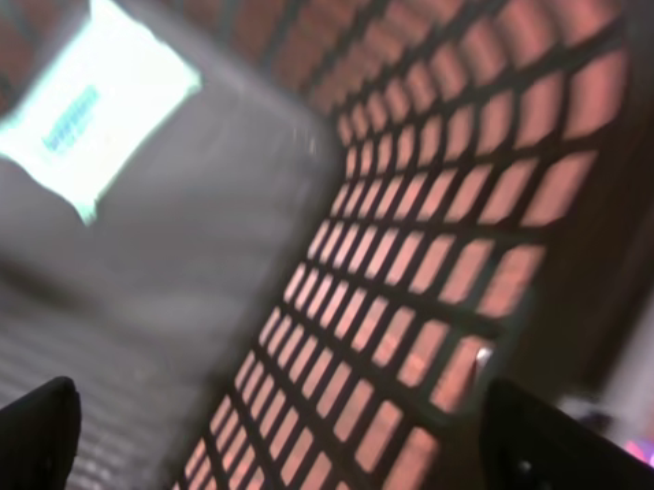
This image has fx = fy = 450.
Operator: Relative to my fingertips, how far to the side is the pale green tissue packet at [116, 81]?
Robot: That's 11 cm left.
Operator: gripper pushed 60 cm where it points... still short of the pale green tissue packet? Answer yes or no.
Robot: no
